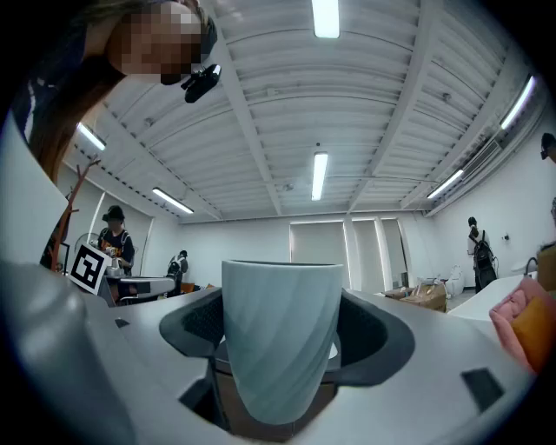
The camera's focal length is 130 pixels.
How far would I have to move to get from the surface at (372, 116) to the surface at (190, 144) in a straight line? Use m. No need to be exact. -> approx 2.99 m
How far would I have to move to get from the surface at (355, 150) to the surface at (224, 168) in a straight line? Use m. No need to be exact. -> approx 2.56 m
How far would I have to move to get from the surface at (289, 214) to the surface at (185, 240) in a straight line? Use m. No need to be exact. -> approx 4.17 m
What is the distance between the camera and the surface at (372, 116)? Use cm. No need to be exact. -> The camera is 138 cm from the surface at (372, 116).
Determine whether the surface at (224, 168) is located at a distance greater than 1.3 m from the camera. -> Yes.
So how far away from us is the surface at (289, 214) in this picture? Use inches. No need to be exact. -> Around 159 in.
